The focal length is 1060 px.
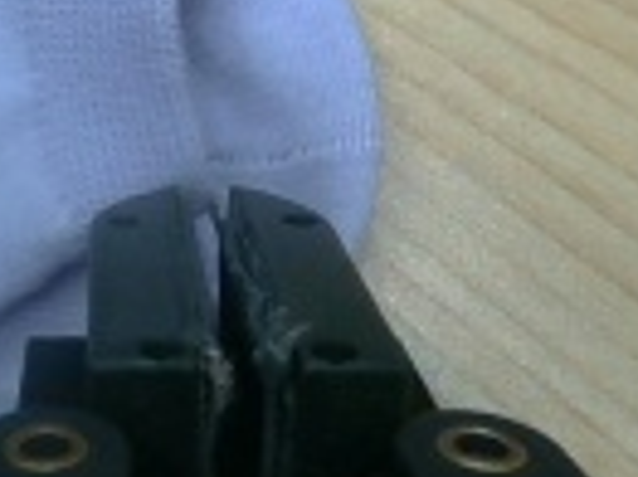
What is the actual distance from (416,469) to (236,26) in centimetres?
5.5

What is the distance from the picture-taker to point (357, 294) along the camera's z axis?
0.079 meters

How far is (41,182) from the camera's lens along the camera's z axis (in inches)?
3.68

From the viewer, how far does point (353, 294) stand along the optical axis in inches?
3.12

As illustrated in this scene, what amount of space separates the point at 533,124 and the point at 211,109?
1.76 inches

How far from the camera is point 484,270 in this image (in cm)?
12.2

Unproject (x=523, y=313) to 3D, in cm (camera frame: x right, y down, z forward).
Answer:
(2.1, 0.8, 12.1)

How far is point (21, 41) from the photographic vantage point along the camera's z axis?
3.76 inches

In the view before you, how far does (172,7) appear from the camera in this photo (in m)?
0.097

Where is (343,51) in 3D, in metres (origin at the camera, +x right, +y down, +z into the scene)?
(0.002, -0.019, 0.109)

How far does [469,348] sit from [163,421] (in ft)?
0.176

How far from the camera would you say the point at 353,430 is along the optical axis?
2.80 inches

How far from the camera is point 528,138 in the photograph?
0.131 metres

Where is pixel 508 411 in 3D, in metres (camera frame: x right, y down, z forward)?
(0.019, 0.018, 0.115)

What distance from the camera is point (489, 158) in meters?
0.129

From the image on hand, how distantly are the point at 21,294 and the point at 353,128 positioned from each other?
3.7 centimetres
